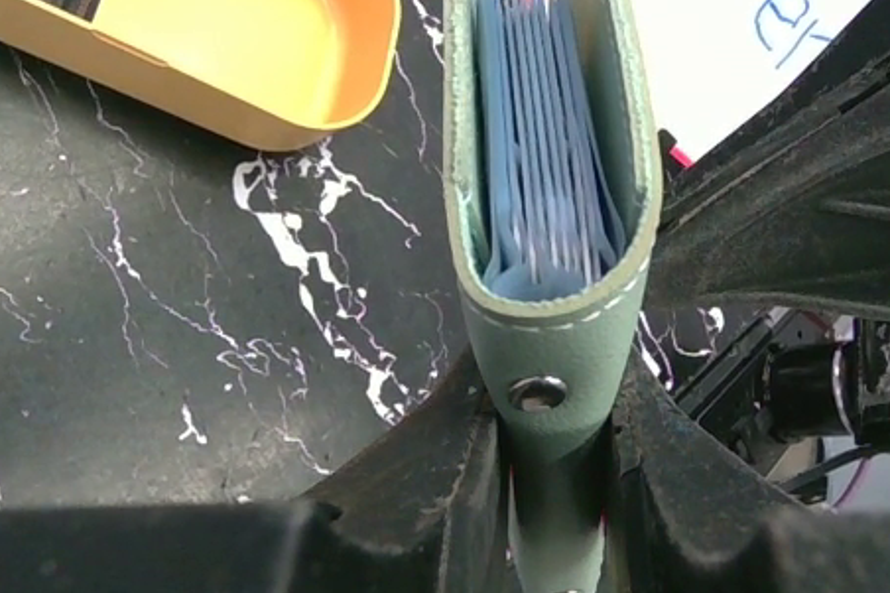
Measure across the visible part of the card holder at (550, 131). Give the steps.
Physical size ≈ 2.0 cm
Opposite edges: (455, 267), (646, 267)
Apparent size = 646 - 455 = 191 px
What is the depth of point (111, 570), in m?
0.031
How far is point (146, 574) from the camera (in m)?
0.031
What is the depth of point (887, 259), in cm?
16.5
